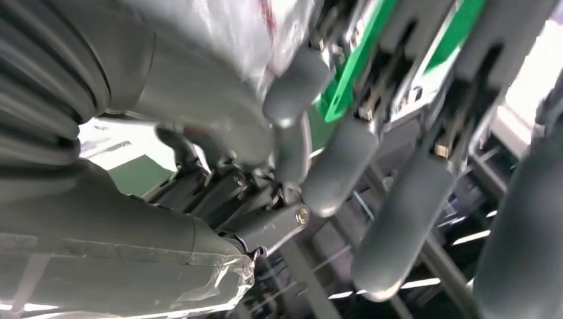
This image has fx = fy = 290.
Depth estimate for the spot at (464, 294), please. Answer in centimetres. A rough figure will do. 245
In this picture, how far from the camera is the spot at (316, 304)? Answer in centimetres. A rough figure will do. 241
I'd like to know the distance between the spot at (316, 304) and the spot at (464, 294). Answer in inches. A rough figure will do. 51
